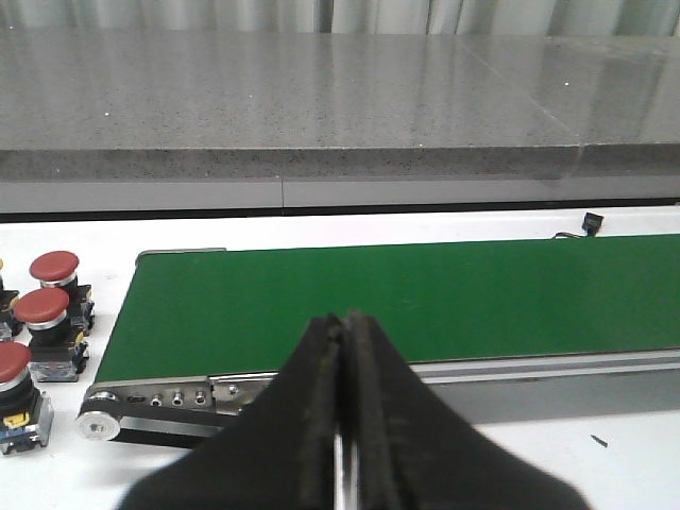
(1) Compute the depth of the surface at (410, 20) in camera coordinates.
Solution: 1.176 metres or so.
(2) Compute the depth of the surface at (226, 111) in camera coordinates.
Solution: 0.713 metres or so.
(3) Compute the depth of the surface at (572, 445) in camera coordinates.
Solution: 0.396 metres or so.
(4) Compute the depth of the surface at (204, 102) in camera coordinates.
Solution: 0.739 metres or so.
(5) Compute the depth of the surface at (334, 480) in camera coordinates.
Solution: 0.074 metres or so.
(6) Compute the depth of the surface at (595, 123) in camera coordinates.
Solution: 0.719 metres or so.
